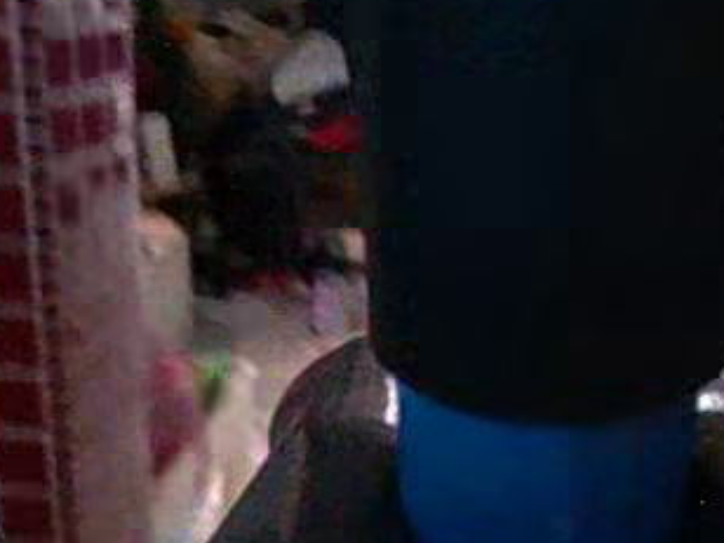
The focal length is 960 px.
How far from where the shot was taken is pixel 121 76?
79.0cm

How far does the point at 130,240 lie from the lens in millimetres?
827

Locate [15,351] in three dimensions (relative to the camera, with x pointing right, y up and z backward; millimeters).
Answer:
(-247, -58, -701)

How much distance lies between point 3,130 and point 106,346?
208 millimetres

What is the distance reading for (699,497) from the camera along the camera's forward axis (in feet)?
0.216

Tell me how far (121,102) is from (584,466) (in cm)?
77.7

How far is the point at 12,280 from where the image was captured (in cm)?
68.6

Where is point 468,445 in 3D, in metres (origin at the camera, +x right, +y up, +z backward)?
(0.007, -0.011, -0.059)

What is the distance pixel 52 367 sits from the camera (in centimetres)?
70.4

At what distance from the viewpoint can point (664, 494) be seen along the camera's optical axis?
0.200ft

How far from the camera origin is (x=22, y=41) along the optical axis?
64.2 cm

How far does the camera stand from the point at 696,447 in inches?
2.57

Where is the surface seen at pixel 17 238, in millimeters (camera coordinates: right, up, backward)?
(-235, 22, -676)

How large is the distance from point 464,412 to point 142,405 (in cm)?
85.4

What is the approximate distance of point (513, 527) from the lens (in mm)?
61

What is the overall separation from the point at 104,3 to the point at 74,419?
12.35 inches
